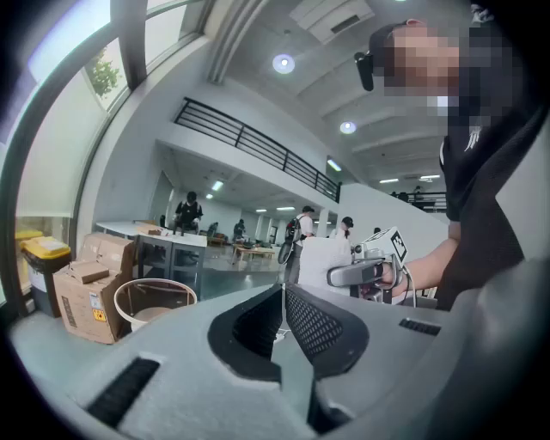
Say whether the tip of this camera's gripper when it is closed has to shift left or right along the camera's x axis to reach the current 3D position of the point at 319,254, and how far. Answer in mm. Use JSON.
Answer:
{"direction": "right", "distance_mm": 53}

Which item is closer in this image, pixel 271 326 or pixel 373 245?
pixel 271 326

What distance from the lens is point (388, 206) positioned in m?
3.710

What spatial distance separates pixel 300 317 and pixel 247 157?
344.1 cm

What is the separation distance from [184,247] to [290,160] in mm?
3844

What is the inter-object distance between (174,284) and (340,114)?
21.495ft

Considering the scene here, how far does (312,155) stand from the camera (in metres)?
4.627

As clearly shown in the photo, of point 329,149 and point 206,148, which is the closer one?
point 206,148

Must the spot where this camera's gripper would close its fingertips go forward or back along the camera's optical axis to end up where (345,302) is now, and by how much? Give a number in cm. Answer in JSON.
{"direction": "back", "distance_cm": 3.7}

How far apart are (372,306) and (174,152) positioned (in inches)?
182.51

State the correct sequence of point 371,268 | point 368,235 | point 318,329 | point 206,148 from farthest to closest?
1. point 368,235
2. point 206,148
3. point 371,268
4. point 318,329

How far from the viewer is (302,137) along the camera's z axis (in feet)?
13.997

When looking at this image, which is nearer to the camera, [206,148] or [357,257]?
[357,257]

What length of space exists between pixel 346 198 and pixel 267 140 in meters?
3.885

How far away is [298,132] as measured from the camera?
4.153m

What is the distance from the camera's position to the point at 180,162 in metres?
3.463

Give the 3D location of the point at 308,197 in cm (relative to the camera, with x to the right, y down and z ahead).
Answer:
(102.4, -79.0, 430.2)

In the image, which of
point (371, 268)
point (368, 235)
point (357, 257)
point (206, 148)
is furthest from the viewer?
point (368, 235)

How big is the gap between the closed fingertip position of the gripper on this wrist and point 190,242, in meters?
1.734

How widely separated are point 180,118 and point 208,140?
97.3 centimetres

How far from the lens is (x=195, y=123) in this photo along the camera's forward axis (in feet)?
7.630

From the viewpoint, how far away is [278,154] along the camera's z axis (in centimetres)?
378.7

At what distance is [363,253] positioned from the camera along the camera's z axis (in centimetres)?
24.3

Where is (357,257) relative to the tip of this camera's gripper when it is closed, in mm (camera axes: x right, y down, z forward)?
(161, 26, 137)

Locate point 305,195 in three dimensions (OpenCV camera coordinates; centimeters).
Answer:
(88.7, -82.9, 421.1)

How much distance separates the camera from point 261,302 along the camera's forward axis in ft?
0.263

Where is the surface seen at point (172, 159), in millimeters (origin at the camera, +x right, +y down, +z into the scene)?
(-3327, -1914, 3172)
